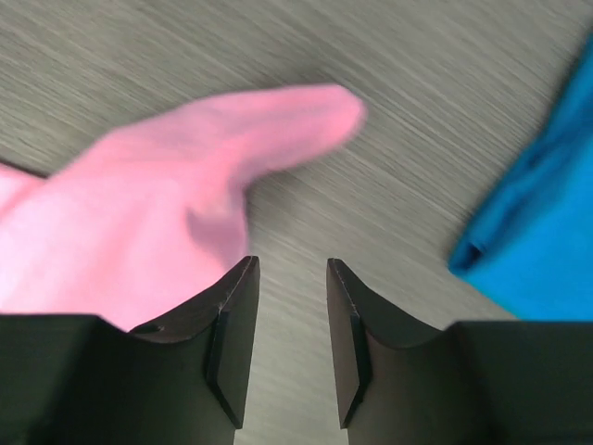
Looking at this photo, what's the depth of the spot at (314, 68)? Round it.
0.21m

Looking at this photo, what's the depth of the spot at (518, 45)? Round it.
0.22m

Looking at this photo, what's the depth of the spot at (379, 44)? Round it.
0.21m

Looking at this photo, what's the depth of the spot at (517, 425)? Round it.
0.03m

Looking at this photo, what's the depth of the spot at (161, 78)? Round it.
0.20m

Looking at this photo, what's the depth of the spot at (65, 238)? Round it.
0.19m

